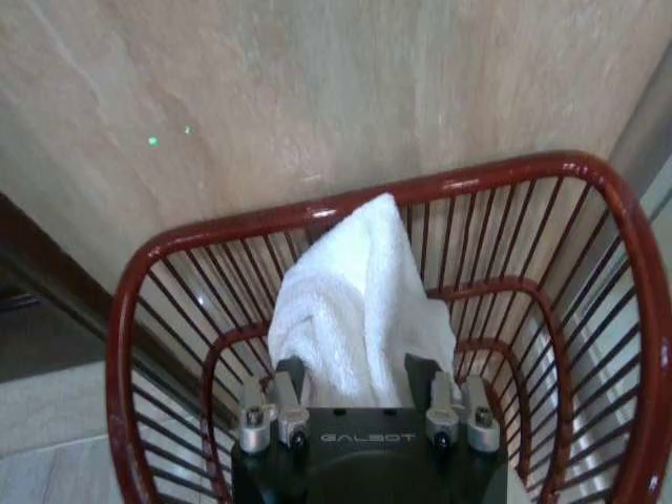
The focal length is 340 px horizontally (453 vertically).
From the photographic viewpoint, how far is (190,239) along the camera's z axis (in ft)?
0.849

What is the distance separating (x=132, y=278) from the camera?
26.2cm
